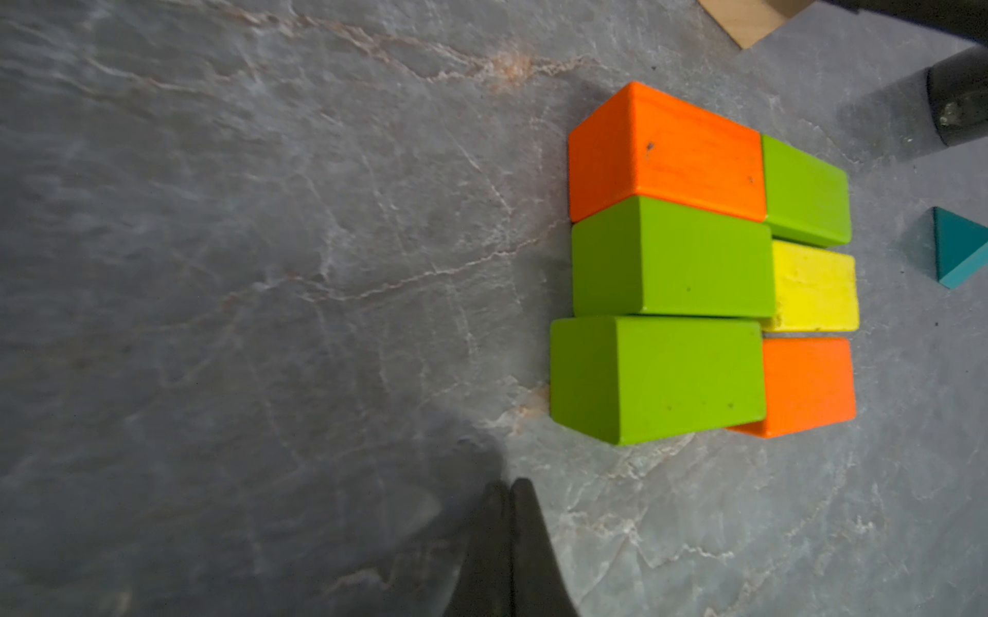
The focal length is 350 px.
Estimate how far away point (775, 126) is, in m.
0.18
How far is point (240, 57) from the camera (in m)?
0.08
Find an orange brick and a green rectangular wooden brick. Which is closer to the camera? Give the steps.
Orange brick: pixel (650, 146), depth ~ 9.4 cm
Green rectangular wooden brick: pixel (808, 202), depth ~ 12.7 cm
Depths: 9.4 < 12.7
Closer: orange brick
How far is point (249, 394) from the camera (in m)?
0.08
